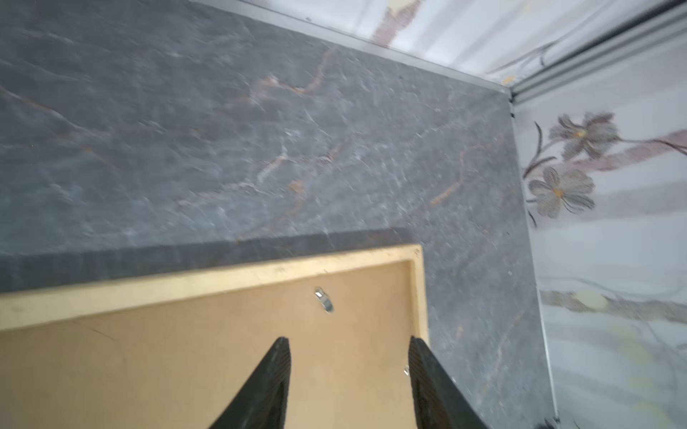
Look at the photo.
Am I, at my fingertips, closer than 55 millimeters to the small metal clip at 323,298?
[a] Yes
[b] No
[b] No
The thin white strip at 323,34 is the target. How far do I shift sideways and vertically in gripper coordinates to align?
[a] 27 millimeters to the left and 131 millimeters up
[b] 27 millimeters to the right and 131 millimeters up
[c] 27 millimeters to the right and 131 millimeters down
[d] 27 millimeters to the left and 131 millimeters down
[a] 27 millimeters to the left and 131 millimeters up
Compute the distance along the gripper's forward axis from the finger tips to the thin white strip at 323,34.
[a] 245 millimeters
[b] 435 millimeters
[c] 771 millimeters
[a] 245 millimeters
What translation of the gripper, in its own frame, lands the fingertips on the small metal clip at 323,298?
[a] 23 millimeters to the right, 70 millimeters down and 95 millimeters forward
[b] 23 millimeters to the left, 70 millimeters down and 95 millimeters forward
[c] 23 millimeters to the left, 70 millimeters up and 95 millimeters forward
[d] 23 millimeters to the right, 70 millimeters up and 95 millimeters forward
[b] 23 millimeters to the left, 70 millimeters down and 95 millimeters forward
